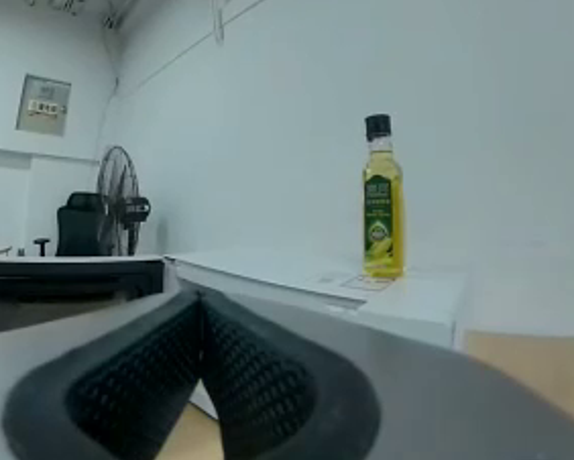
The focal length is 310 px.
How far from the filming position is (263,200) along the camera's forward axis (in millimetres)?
1338

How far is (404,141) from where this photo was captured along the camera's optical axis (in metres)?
0.950

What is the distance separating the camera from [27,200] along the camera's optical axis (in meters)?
2.083

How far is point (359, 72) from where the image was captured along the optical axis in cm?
100.8

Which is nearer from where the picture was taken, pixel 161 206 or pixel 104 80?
pixel 161 206

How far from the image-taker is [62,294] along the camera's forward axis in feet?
1.245

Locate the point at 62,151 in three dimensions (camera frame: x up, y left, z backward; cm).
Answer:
(60.6, 199.5, -221.0)

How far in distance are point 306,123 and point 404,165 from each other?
420 millimetres

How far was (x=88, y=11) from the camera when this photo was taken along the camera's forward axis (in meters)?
2.053

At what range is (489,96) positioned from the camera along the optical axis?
777 millimetres

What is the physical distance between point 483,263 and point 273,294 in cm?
71.8

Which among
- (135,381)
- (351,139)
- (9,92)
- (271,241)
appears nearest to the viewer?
(135,381)

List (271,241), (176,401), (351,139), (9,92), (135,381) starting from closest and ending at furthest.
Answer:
(135,381), (176,401), (351,139), (271,241), (9,92)

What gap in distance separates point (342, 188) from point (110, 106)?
2.460m

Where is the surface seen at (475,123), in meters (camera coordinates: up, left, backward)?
(0.267, -0.548, -0.815)

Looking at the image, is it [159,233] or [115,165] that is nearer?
[115,165]

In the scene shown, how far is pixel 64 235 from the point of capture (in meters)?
2.169

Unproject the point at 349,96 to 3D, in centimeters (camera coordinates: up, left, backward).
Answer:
(46.1, -24.0, -104.8)

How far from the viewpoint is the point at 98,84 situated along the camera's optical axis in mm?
2321

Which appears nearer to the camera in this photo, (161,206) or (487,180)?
(487,180)

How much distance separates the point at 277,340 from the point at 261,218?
1.267 m

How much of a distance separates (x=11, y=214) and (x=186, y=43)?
83.31 inches

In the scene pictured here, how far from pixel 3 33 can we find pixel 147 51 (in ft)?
4.707
